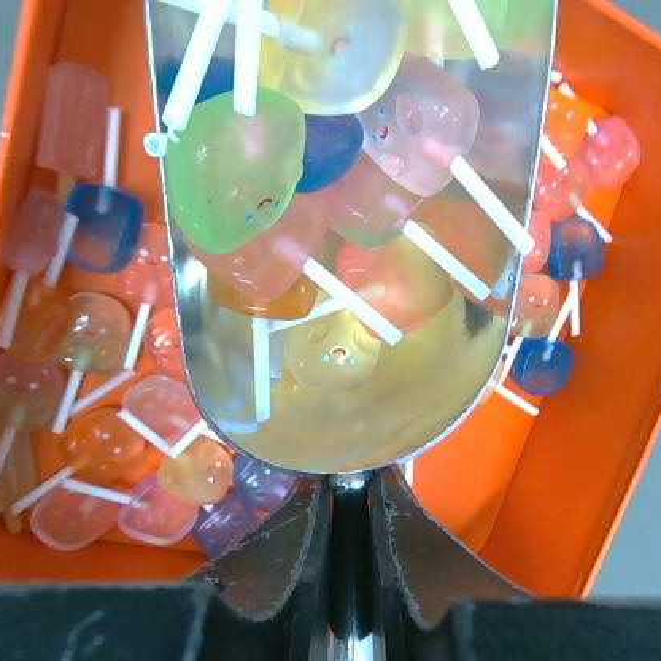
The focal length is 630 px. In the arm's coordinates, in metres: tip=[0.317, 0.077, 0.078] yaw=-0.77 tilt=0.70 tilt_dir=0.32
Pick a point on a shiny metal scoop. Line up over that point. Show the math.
Shiny metal scoop: pixel (429, 380)
Spot straight below the gripper: (286, 398)
Offset right in the image ≈ 0.003 m
Offset up in the image ≈ 0.030 m
Image right, in the arm's axes = (cos(yaw), sin(yaw)) = (cos(-0.77), sin(-0.77)) = (0.718, -0.696)
Image up, in the arm's axes = (-sin(yaw), cos(yaw)) = (0.696, 0.718)
Move = offset right × image right + offset up × image up = 0.003 × (0.718, -0.696) + 0.030 × (0.696, 0.718) = (0.023, 0.019) m
New position = tip + move = (0.317, 0.077) + (0.023, 0.019) = (0.340, 0.096) m
Distance to move = √(0.023² + 0.019²) = 0.030 m
Lined up already (within 0.02 m)? 0.030 ≥ 0.02, so no
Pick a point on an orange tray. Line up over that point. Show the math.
Orange tray: pixel (533, 491)
Spot straight below the gripper: (286, 398)
Offset right in the image ≈ 0.090 m
Offset up in the image ≈ -0.041 m
Image right, in the arm's axes = (cos(yaw), sin(yaw)) = (cos(-0.77), sin(-0.77)) = (0.718, -0.696)
Image up, in the arm's axes = (-sin(yaw), cos(yaw)) = (0.696, 0.718)
Move = offset right × image right + offset up × image up = 0.090 × (0.718, -0.696) + (-0.041) × (0.696, 0.718) = (0.036, -0.092) m
New position = tip + move = (0.317, 0.077) + (0.036, -0.092) = (0.353, -0.015) m
Distance to move = √(0.036² + (-0.092)²) = 0.099 m
Lined up already (within 0.02 m)? 0.099 ≥ 0.02, so no
